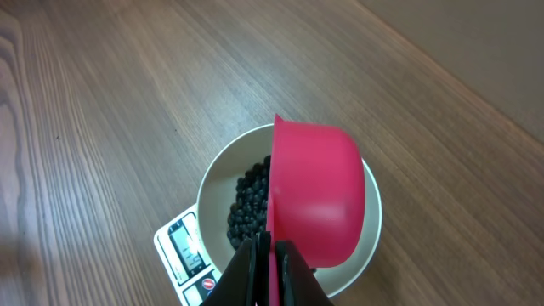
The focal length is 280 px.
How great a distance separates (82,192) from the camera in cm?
39.3

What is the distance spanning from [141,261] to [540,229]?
474mm

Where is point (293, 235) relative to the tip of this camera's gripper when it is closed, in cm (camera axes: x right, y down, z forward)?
(1.2, 0.4, 3.5)

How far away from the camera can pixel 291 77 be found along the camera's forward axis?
0.433 metres

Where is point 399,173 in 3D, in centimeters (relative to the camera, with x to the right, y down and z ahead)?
(16.9, 2.8, 35.4)

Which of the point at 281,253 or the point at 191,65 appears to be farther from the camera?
the point at 191,65

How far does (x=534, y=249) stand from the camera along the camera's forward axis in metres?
0.305

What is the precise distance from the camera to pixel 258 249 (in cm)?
8.8

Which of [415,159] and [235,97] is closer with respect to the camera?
[415,159]

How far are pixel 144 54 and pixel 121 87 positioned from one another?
7.3 centimetres

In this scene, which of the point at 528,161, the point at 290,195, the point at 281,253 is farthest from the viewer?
the point at 528,161

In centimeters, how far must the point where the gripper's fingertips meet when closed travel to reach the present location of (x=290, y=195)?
3.8

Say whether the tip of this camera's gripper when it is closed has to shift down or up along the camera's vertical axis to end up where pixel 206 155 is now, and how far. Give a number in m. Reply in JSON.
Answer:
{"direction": "up", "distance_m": 0.031}

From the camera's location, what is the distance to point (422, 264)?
310 millimetres

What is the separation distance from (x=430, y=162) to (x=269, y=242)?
339 mm

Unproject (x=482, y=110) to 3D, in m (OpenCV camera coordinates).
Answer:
(0.294, -0.057, 0.376)

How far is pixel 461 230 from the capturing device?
320mm

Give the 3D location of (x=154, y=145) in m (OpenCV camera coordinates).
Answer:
(-0.171, -0.010, 0.410)

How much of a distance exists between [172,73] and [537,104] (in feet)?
1.765

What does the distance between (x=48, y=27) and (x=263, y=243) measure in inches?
27.28

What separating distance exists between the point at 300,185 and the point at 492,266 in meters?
0.310

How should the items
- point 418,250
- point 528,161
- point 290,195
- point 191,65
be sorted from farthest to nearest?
point 191,65
point 528,161
point 418,250
point 290,195

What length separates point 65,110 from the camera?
457mm

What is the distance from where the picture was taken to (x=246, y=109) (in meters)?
0.418

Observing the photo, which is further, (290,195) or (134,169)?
(134,169)

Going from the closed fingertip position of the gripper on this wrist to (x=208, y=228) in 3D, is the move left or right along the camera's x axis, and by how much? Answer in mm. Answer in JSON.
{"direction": "left", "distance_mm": 58}

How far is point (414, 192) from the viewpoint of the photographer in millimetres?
343
